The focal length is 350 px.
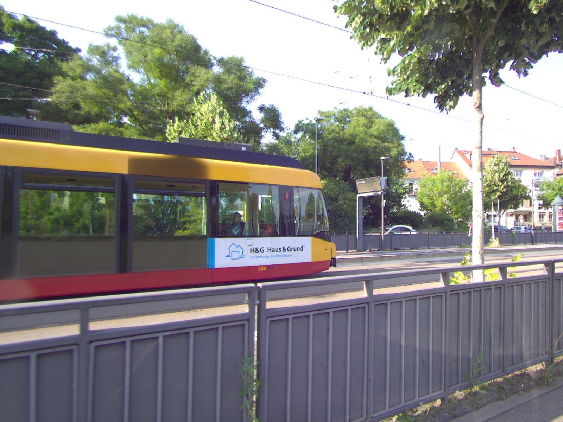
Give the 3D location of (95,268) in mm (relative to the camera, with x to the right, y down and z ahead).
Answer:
(-3539, 1064, 6850)

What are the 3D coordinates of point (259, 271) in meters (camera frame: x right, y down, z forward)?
(-0.53, 1.40, 8.39)

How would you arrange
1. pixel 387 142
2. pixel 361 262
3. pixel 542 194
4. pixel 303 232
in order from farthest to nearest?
pixel 542 194 → pixel 387 142 → pixel 361 262 → pixel 303 232

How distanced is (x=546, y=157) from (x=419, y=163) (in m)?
32.1

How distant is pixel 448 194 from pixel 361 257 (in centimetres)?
3014

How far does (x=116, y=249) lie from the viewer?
702 cm

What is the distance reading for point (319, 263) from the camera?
9512 millimetres

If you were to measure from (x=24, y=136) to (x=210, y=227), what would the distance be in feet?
12.2

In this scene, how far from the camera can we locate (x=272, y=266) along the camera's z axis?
8516 mm

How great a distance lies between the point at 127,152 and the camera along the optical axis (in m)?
7.24

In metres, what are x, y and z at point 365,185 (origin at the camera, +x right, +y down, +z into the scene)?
(3.95, -1.13, 16.01)

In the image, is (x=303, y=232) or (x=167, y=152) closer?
(x=167, y=152)

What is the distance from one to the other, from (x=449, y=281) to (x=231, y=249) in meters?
5.84

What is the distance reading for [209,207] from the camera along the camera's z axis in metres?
8.07

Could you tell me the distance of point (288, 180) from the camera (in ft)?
29.3

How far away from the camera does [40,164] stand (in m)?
6.58

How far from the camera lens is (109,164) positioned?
7.07 m

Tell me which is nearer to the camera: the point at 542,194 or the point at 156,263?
the point at 156,263

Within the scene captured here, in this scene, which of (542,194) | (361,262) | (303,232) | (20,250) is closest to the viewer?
(20,250)

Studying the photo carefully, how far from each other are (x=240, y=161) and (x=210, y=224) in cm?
162

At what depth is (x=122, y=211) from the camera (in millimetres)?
7135

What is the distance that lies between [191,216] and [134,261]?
126 inches

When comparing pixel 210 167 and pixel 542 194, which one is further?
pixel 542 194
